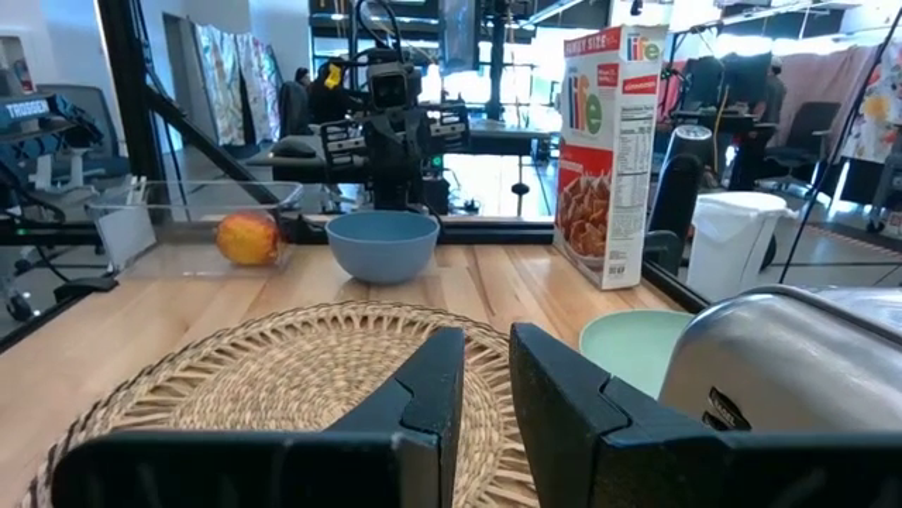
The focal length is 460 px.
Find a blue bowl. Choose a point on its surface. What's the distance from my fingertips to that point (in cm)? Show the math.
Where the fingertips would meet: at (490, 334), depth ≈ 10.9 cm
Blue bowl: at (374, 244), depth ≈ 55.2 cm
Forward = object depth − fingertip depth = 55.2 − 10.9 = 44.3 cm
Right of the fingertips ≈ -9.8 cm
Down from the fingertips ≈ -3.3 cm
Straight-line distance = √(forward² + right² + down²) = √(44.3² + (-9.8)² + (-3.3)²) = 45.5 cm
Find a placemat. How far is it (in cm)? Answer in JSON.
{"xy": [276, 374], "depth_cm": 39.2}
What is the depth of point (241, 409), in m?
0.347
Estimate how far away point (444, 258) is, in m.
0.695
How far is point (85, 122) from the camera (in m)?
0.862
